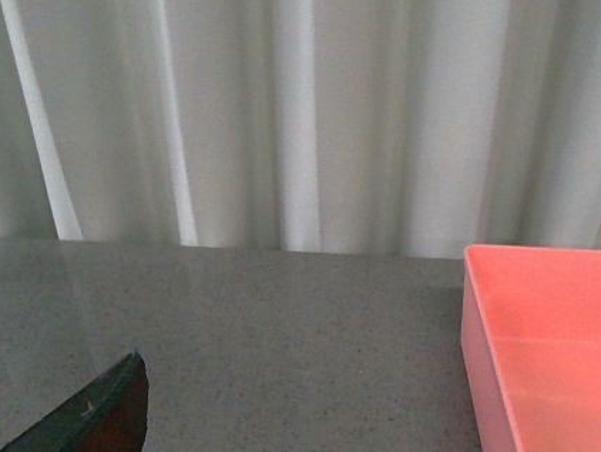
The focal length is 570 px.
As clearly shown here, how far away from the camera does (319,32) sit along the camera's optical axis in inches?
23.21

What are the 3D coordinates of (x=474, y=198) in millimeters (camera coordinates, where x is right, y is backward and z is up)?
(209, -673, 32)

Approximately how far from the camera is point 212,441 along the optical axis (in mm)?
465

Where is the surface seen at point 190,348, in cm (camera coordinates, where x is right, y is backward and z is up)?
(-11.1, -57.5, -12.4)

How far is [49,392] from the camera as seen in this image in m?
0.52

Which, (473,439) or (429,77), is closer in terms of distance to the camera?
(473,439)

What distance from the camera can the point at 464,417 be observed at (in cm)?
47.6

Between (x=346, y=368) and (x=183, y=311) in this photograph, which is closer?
(x=346, y=368)

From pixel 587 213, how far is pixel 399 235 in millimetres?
229

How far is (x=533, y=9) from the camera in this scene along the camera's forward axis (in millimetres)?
582

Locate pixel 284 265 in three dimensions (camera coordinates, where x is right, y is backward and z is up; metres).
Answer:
(-0.020, -0.718, -0.051)

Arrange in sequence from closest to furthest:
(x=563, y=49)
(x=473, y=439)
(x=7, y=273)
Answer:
1. (x=473, y=439)
2. (x=563, y=49)
3. (x=7, y=273)

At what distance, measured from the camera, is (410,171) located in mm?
694

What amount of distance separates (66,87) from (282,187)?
279mm

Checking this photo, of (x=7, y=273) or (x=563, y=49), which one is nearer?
(x=563, y=49)

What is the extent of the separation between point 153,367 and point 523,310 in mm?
368

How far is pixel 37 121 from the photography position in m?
0.69

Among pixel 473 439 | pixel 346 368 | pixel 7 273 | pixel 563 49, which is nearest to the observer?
pixel 473 439

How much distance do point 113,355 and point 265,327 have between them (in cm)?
15.5

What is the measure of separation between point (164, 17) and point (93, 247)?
1.075 ft

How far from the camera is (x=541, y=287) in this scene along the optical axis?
53.8 centimetres

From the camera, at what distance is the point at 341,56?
612 millimetres

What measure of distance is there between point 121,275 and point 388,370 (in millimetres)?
356
